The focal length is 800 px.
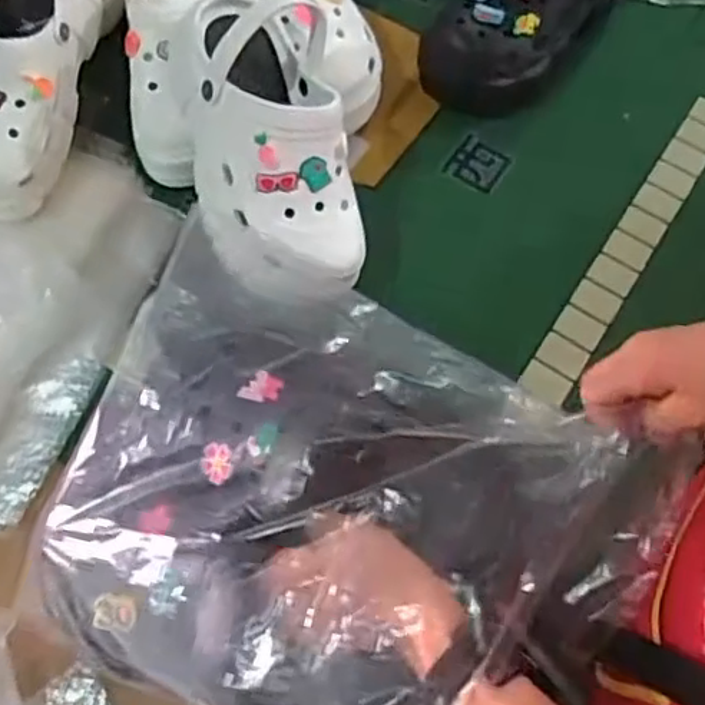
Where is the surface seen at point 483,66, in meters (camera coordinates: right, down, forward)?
(0.124, -0.272, 0.738)

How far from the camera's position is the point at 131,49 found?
697 mm

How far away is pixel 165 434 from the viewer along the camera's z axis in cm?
50.1

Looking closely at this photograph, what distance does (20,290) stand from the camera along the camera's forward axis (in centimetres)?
63.7

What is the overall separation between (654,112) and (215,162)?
47.1 centimetres

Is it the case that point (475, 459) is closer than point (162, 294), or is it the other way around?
point (475, 459)

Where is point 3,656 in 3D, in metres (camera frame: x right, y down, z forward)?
(-0.251, 0.216, 0.597)

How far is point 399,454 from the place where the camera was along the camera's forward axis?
18.02 inches

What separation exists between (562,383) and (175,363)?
0.333 meters

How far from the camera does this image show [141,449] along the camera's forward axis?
505 millimetres

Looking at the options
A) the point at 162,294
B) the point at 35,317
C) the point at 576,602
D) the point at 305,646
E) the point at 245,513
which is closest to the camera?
the point at 305,646

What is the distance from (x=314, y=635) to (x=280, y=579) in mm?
36

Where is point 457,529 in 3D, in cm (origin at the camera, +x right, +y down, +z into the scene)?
(5.5, 9.1, 42.7)

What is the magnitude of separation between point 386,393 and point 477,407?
5.7 cm

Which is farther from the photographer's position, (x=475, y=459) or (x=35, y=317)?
(x=35, y=317)

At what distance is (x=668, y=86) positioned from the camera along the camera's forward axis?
0.814 metres

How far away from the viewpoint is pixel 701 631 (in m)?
0.442

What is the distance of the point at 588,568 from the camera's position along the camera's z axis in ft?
1.704

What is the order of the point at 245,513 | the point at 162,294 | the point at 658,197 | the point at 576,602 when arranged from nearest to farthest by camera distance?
the point at 245,513, the point at 576,602, the point at 162,294, the point at 658,197

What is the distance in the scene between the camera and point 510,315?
2.761 ft

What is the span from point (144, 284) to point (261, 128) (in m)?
0.187

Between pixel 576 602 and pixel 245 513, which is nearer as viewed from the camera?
pixel 245 513

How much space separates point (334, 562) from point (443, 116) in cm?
50.4
